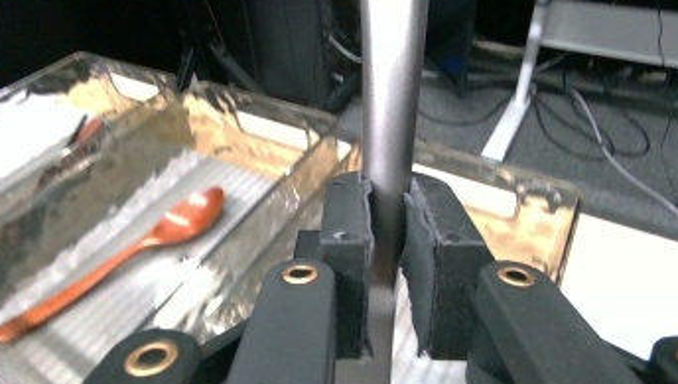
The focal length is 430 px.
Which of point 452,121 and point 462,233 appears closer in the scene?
point 462,233

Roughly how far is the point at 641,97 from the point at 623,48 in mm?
310

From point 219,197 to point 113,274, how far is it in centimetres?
10.1

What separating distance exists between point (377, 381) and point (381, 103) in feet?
0.198

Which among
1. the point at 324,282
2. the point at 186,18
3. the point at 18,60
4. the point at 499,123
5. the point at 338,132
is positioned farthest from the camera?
the point at 499,123

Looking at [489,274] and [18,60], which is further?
[18,60]

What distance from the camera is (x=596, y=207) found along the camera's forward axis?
4.184ft

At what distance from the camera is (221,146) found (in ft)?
1.437

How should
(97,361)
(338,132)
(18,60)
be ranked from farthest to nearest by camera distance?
(18,60), (338,132), (97,361)

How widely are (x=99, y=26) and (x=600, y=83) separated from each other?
1.821 meters

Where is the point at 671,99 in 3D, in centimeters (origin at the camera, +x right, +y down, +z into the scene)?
(127.1, -35.5, 160.9)

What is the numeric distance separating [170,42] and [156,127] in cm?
121.8

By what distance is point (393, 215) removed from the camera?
91mm

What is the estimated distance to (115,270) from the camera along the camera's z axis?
0.341 m

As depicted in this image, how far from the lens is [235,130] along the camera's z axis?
0.419 m

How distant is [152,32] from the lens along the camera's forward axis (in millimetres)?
1349

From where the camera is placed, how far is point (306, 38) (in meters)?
1.355

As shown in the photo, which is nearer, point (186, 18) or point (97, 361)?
point (97, 361)

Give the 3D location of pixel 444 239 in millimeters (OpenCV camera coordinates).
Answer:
(18, 8, 74)

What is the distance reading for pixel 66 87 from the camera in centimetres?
46.9

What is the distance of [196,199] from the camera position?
0.360 metres

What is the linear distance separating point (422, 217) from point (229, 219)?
31.1 centimetres

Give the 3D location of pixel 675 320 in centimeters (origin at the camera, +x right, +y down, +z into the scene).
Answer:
(23.2, 8.9, 29.6)
